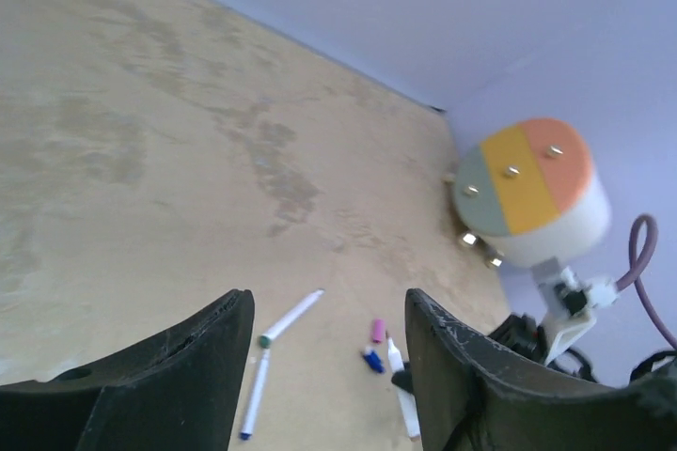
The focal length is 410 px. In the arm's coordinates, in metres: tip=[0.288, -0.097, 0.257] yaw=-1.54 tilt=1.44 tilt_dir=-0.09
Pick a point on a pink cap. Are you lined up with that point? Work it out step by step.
Pink cap: at (377, 333)
Spot straight below the gripper: (117, 387)
Error right in the image ≈ 0.288 m
Error up in the image ≈ 0.104 m
Image right, in the arm's axes = (cos(yaw), sin(yaw)) = (cos(-1.54), sin(-1.54)) = (0.031, -1.000)
Image up, in the arm's axes = (-sin(yaw), cos(yaw)) = (1.000, 0.031)
Move = error right * image right + error up * image up = 0.288 * (0.031, -1.000) + 0.104 * (1.000, 0.031) = (0.113, -0.285) m
Goal = tip + move = (0.288, -0.097) + (0.113, -0.285) = (0.401, -0.382) m
Distance to move = sqrt(0.113^2 + (-0.285)^2) = 0.307 m
Lined up (within 0.02 m)? 0.307 >= 0.02, so no
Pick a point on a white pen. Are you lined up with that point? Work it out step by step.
White pen: at (267, 338)
Spot straight below the gripper: (117, 387)
Error right in the image ≈ 0.123 m
Error up in the image ≈ 0.061 m
Image right, in the arm's axes = (cos(yaw), sin(yaw)) = (cos(-1.54), sin(-1.54)) = (0.031, -1.000)
Image up, in the arm's axes = (-sin(yaw), cos(yaw)) = (1.000, 0.031)
Move = error right * image right + error up * image up = 0.123 * (0.031, -1.000) + 0.061 * (1.000, 0.031) = (0.065, -0.121) m
Goal = tip + move = (0.288, -0.097) + (0.065, -0.121) = (0.353, -0.218) m
Distance to move = sqrt(0.065^2 + (-0.121)^2) = 0.137 m
Lined up (within 0.02 m)? 0.137 >= 0.02, so no
